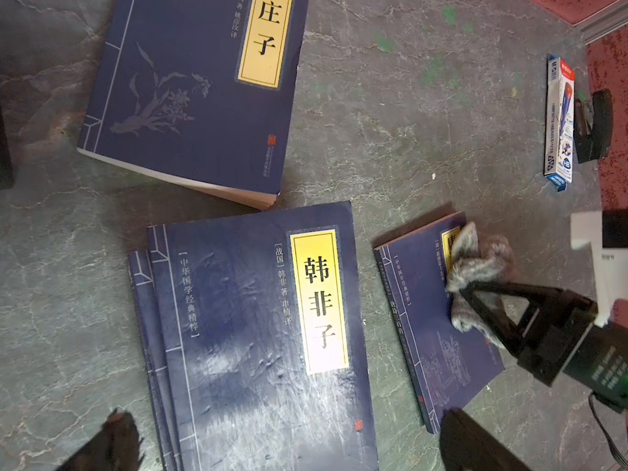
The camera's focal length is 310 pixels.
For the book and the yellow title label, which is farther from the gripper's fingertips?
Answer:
yellow title label
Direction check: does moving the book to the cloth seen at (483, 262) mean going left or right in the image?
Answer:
right
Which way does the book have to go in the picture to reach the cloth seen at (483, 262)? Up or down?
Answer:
down
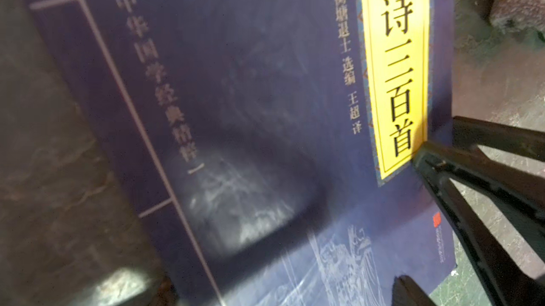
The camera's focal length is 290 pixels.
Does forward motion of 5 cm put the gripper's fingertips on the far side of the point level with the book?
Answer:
yes
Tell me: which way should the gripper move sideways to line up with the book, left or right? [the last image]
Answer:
left
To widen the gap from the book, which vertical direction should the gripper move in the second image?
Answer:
down
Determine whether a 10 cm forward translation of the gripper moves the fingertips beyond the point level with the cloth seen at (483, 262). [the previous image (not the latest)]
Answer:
no
